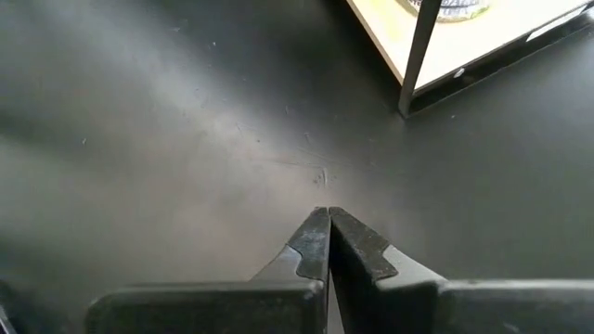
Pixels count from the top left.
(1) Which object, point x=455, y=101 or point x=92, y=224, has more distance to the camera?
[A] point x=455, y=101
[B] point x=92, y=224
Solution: [B] point x=92, y=224
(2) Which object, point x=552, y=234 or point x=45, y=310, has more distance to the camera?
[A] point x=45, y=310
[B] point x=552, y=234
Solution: [A] point x=45, y=310
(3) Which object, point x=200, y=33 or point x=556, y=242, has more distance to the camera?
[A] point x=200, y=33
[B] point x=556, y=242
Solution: [A] point x=200, y=33
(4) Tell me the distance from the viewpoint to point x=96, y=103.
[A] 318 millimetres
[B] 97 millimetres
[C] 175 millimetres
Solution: [A] 318 millimetres
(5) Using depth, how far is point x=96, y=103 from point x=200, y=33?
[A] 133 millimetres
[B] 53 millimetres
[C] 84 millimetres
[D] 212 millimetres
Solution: [A] 133 millimetres
